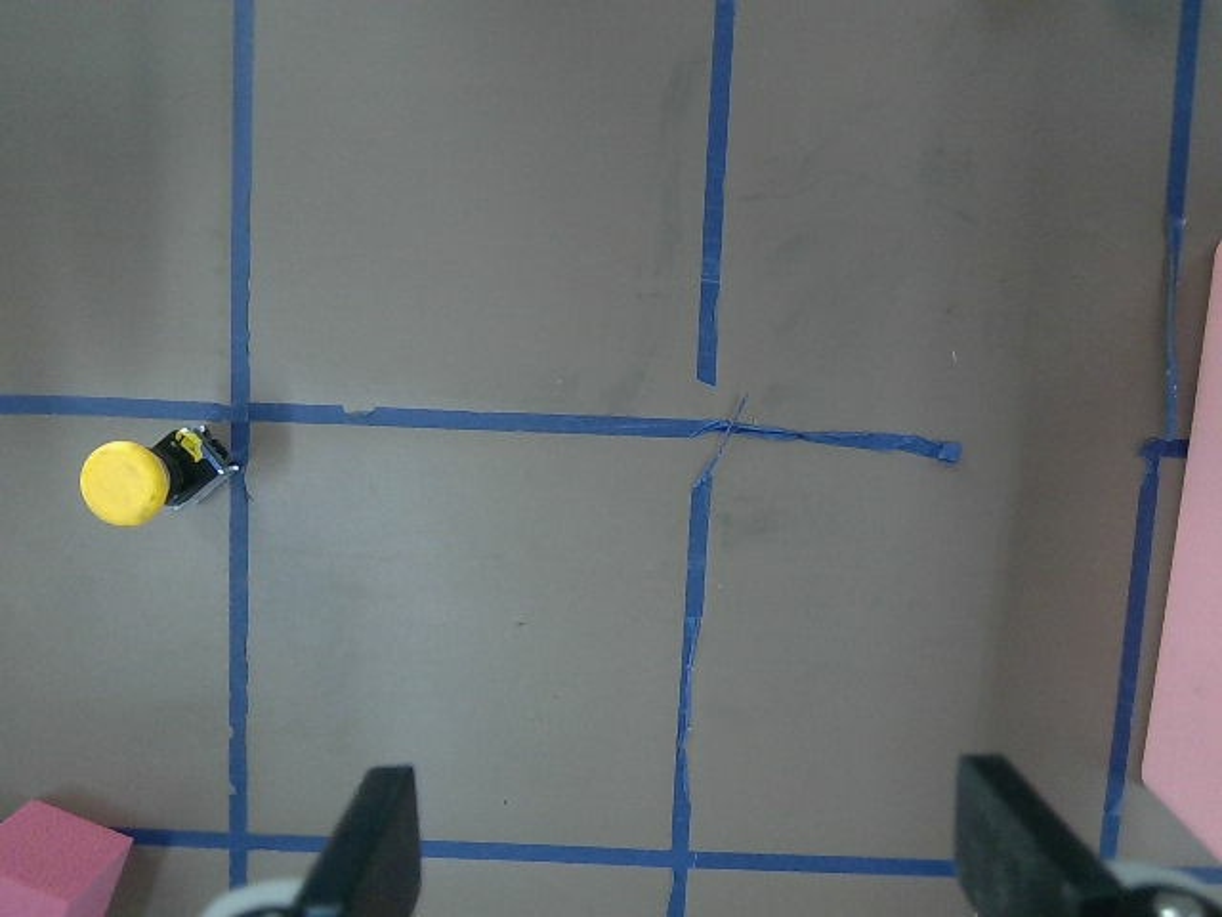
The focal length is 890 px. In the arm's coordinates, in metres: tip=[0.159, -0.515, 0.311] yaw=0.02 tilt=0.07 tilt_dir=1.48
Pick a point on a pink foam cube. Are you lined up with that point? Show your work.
Pink foam cube: at (62, 860)
Going straight down, the gripper lands at: (639, 550)
Offset right in the picture ≈ -0.300 m
Offset up in the picture ≈ -0.149 m
Picture right, in the arm's axes = (cos(yaw), sin(yaw)) = (cos(0.02), sin(0.02)) = (1.000, 0.020)
Picture up, in the arm's axes = (-sin(yaw), cos(yaw)) = (-0.020, 1.000)
Move = offset right × picture right + offset up × picture up = -0.300 × (1.000, 0.020) + (-0.149) × (-0.020, 1.000) = (-0.297, -0.155) m
New position = tip + move = (0.159, -0.515) + (-0.297, -0.155) = (-0.138, -0.670) m
Length of the move = √((-0.297)² + (-0.155)²) = 0.335 m
Lined up (within 0.02 m)? 0.335 ≥ 0.02, so no
